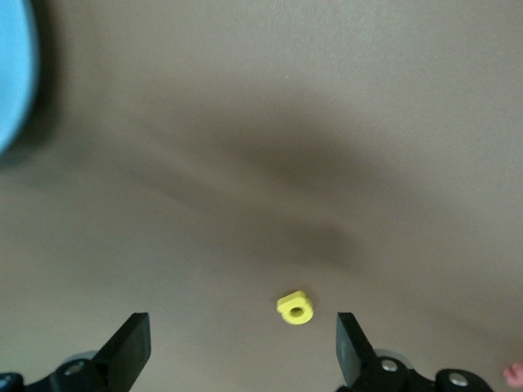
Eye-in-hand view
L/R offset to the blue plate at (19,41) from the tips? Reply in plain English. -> I'd say 12.8 cm to the left.
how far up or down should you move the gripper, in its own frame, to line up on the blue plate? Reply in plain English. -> It's 15.0 cm up.
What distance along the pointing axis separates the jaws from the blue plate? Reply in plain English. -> Roughly 2.7 cm.
